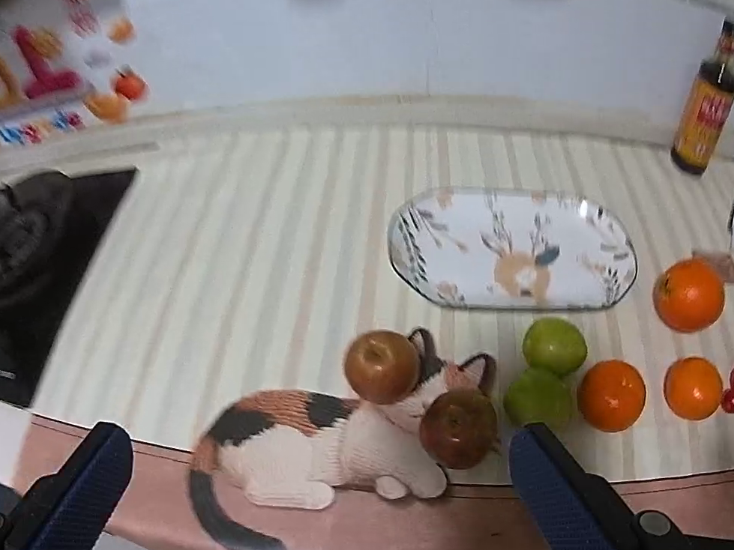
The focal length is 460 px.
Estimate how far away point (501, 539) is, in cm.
31.4
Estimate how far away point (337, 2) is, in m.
0.482
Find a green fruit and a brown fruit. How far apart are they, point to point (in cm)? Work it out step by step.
Green fruit: at (555, 345), depth ~ 35.8 cm
Brown fruit: at (380, 362), depth ~ 36.3 cm
Offset across the image ~ 15.4 cm
Depth offset = 36.3 - 35.8 = 0.5 cm
Straight-line distance = sqrt(offset across the image**2 + depth offset**2) = sqrt(15.4**2 + 0.5**2) = 15.4 cm
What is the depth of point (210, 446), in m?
0.400
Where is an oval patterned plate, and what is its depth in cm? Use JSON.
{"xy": [463, 246], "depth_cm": 47.6}
